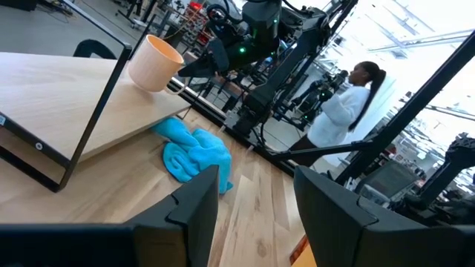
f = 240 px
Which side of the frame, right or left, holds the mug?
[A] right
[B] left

[B]

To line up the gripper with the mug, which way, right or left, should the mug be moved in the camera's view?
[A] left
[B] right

[B]

